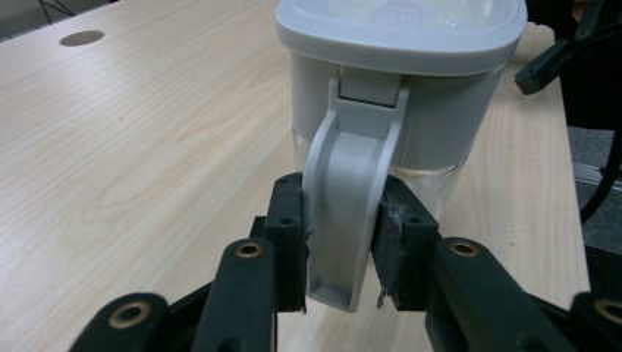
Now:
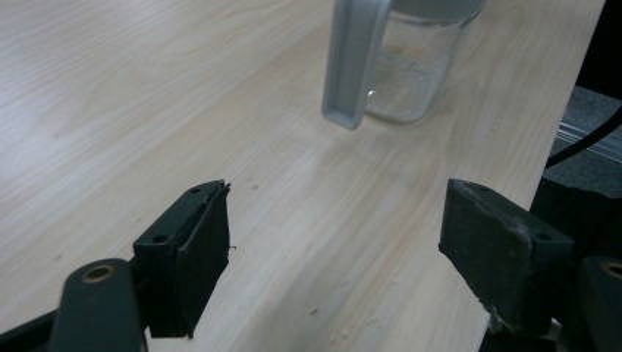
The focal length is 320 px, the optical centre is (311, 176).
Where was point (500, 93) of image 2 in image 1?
[502, 189]
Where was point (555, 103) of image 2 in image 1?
[563, 192]
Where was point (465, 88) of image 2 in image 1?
[463, 191]
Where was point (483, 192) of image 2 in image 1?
on the gripper
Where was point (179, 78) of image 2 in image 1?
[125, 237]
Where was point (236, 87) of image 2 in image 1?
[198, 238]
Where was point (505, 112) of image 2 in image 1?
[516, 215]
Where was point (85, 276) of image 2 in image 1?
on the gripper
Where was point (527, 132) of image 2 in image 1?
[550, 239]
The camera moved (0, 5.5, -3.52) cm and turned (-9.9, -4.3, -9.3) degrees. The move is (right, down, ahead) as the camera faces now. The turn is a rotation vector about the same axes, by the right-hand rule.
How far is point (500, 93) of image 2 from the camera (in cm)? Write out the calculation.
In image 1: (502, 189)
Lens distortion: small
Corrected for the turn = (502, 189) rotated by (9.9, 4.3, 9.3) degrees = (536, 167)
Shift in y = 167 - 93 = 74 px
Pixels from centre = 167 - 176 = -9 px
Depth = (focal length · move down - pixels from centre · move ahead) / shift = (320 · 5.5 - (-9) · (-3.52)) / 74 = (1760 - 31.68) / 74 = 1728.32 / 74 = 23.4 cm
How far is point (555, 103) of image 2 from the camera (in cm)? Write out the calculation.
In image 1: (563, 192)
Lens distortion: small
Corrected for the turn = (563, 192) rotated by (9.9, 4.3, 9.3) degrees = (601, 181)
Shift in y = 181 - 103 = 78 px
Pixels from centre = 181 - 176 = 5 px
Depth = (focal length · move down - pixels from centre · move ahead) / shift = (320 · 5.5 - 5 · (-3.52)) / 78 = (1760 - (-17.6)) / 78 = 1777.6 / 78 = 22.8 cm
